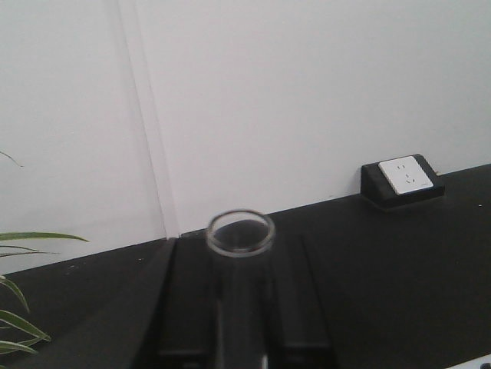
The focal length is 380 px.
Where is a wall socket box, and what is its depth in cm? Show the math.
Position in the image: (401, 181)
Edge pixels: (396, 158), (405, 204)
Size in the image = √((405 − 396)² + (204 − 158)²) = 47 px
Real size ≈ 10.9 cm
Depth = focal length × real size / size in the image = 380 × 10.9 / 47 = 88.1 cm
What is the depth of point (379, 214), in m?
0.78
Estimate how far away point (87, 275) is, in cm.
68.9
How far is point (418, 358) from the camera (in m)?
0.46
